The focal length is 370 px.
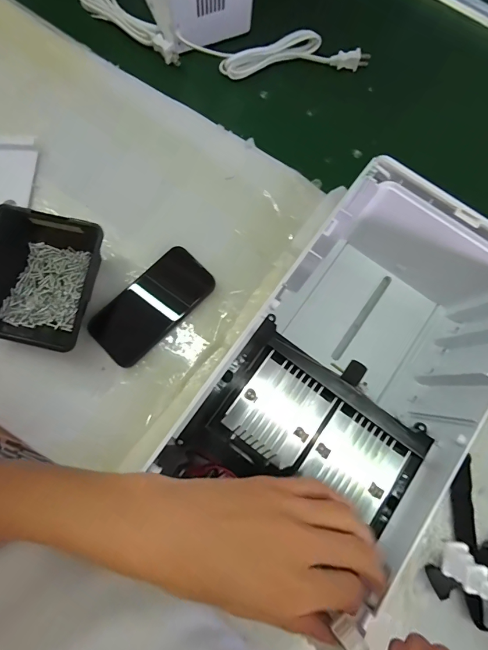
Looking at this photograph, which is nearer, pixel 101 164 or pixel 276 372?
pixel 276 372

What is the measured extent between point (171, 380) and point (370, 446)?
0.23 meters

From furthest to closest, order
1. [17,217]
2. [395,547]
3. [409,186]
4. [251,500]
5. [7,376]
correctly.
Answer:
[7,376], [17,217], [409,186], [395,547], [251,500]

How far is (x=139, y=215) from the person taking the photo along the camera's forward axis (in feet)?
1.55

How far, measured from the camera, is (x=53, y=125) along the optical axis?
1.546 ft

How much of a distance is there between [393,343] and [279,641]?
1.091 feet

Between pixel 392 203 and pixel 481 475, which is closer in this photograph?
pixel 392 203

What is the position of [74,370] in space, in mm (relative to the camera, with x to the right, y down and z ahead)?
(-198, 52, 426)

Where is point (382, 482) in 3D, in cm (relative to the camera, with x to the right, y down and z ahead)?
(11.1, 12.5, 30.9)

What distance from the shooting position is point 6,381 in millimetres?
433

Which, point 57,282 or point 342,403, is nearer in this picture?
point 342,403

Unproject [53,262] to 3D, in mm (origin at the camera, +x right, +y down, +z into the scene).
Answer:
(-237, -79, 444)

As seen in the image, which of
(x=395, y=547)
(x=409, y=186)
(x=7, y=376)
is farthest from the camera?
(x=7, y=376)

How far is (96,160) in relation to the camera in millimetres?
470

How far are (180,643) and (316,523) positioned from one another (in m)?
0.19

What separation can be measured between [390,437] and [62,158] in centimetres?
50.6

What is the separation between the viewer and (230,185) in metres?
0.48

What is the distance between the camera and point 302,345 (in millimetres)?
438

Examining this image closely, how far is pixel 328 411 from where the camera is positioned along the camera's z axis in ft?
1.03

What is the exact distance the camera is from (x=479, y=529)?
429mm

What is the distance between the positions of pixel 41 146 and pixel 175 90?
0.26 meters

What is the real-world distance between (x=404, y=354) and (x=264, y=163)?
301 millimetres

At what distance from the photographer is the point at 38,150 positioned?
1.538 feet
